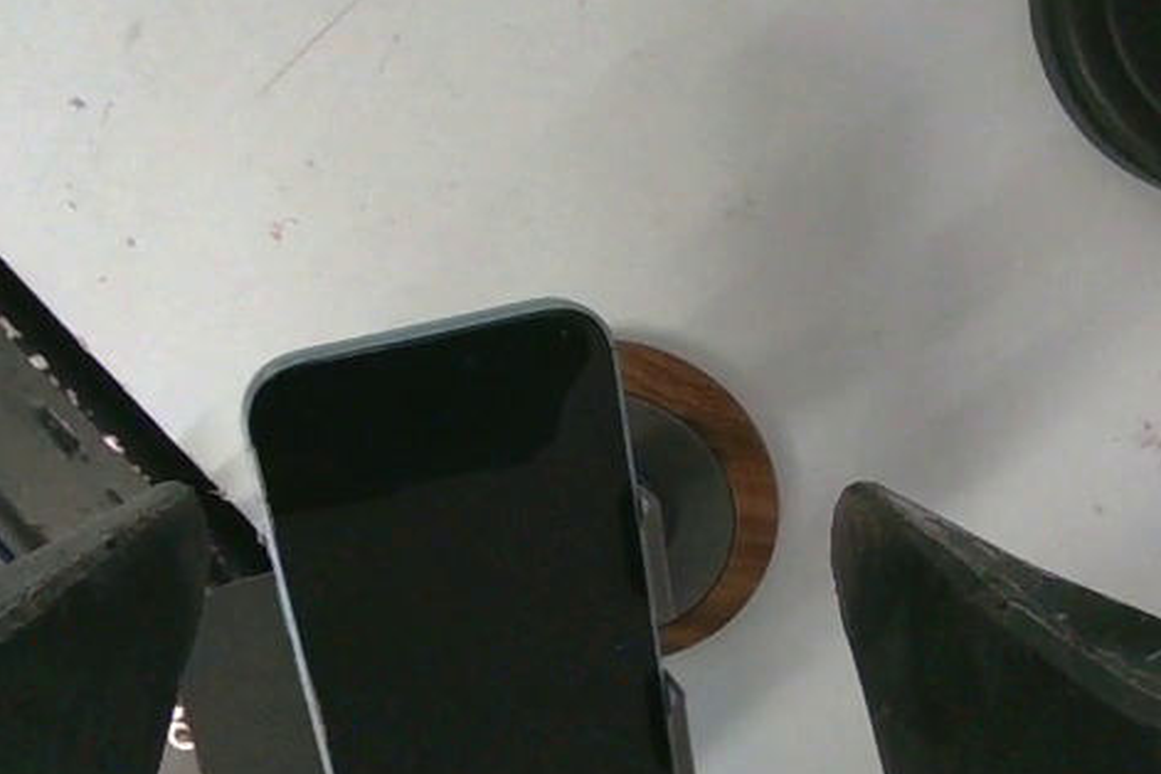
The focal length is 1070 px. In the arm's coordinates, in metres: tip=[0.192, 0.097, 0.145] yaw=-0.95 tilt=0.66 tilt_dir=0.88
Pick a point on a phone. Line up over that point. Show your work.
Phone: at (435, 432)
Spot straight below the gripper: (576, 391)
Error right in the image ≈ -0.025 m
Error up in the image ≈ -0.006 m
Image right, in the arm's axes = (cos(yaw), sin(yaw)) = (cos(-0.95), sin(-0.95)) = (0.582, -0.813)
Image up, in the arm's axes = (-sin(yaw), cos(yaw)) = (0.813, 0.582)
Move = error right × image right + error up × image up = -0.025 × (0.582, -0.813) + (-0.006) × (0.813, 0.582) = (-0.019, 0.017) m
New position = tip + move = (0.192, 0.097) + (-0.019, 0.017) = (0.173, 0.114) m
Distance to move = √((-0.019)² + 0.017²) = 0.025 m
Lined up before the move (within 0.02 m)? 0.025 ≥ 0.02, so no
